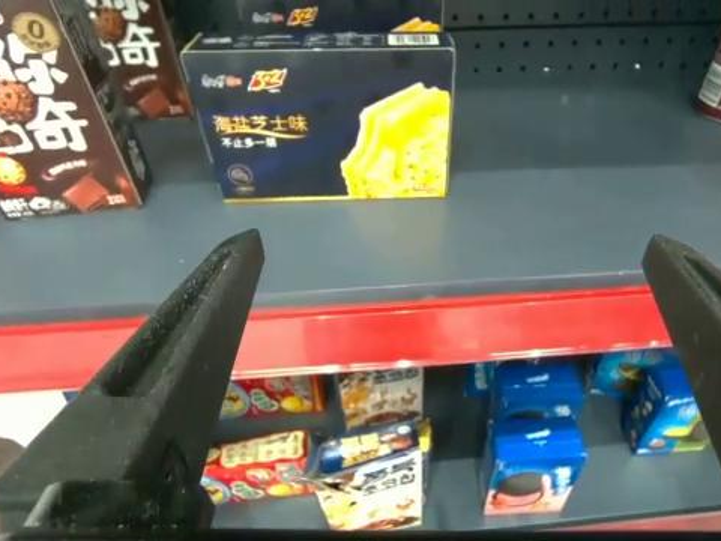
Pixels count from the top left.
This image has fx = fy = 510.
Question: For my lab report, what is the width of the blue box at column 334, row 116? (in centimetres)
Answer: Approximately 10 cm.

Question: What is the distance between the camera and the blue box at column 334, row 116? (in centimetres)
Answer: Approximately 31 cm.

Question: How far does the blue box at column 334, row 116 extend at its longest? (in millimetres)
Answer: Approximately 154 mm.

